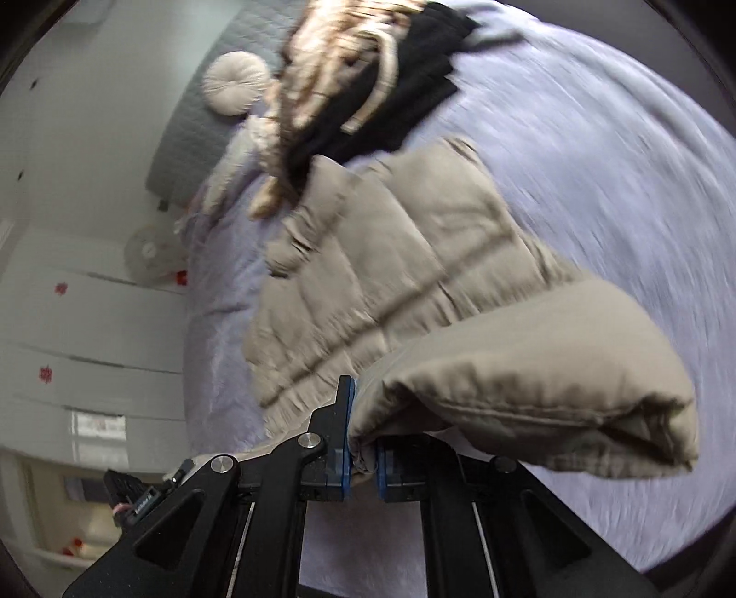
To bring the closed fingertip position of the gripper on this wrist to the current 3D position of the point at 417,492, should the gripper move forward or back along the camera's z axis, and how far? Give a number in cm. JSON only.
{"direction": "back", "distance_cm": 6.5}

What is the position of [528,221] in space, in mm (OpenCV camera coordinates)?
(168, -94, 242)

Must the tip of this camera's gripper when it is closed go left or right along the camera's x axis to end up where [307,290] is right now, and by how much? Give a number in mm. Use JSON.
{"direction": "left", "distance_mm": 81}

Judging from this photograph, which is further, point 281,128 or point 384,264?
point 281,128

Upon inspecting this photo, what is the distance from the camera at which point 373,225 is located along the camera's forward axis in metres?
0.33

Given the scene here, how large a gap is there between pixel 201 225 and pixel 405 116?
1.33m

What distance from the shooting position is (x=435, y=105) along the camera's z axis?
0.34 m

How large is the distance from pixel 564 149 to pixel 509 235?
132 millimetres

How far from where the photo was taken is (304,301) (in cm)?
41.0

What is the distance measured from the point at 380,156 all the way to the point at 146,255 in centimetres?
216.3

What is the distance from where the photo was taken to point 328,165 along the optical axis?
39.9cm

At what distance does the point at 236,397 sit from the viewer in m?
0.68

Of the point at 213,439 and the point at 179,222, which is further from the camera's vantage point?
the point at 179,222

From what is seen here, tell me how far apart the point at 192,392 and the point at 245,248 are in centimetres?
67.9

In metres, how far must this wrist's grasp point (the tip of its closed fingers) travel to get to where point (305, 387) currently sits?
0.31

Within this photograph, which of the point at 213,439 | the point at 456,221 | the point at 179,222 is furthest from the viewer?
the point at 179,222

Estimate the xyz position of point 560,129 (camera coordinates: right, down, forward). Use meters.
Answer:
(0.223, -0.208, 0.208)

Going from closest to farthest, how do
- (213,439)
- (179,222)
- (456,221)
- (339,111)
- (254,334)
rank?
(456,221)
(339,111)
(254,334)
(213,439)
(179,222)

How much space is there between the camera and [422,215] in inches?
11.24

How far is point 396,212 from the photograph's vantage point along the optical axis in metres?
0.31

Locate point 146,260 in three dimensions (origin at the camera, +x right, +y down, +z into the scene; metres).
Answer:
(-1.704, -0.416, 1.714)

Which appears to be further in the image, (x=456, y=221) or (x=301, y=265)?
(x=301, y=265)

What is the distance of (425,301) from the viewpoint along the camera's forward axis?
11.12 inches

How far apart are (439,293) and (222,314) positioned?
2.658ft

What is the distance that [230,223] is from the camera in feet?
3.38

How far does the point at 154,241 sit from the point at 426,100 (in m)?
2.23

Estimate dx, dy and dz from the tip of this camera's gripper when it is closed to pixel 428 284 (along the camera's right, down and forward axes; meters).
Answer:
(0.064, -0.065, 0.147)
